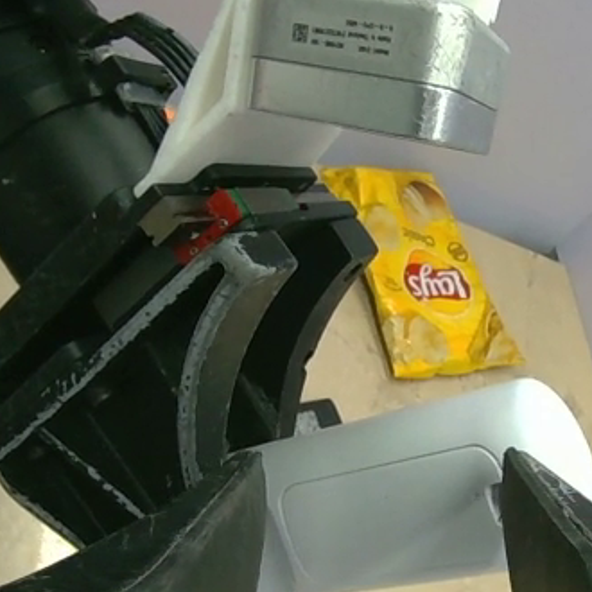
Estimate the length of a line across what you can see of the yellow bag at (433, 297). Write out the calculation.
Physical size: about 22.4 cm
Opposite edges: (387, 171), (461, 374)
Size in the image = sqrt((461 - 387)^2 + (374 - 171)^2) = 216 px
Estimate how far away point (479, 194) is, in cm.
83.8
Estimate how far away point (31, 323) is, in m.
0.164
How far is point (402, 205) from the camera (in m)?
0.718
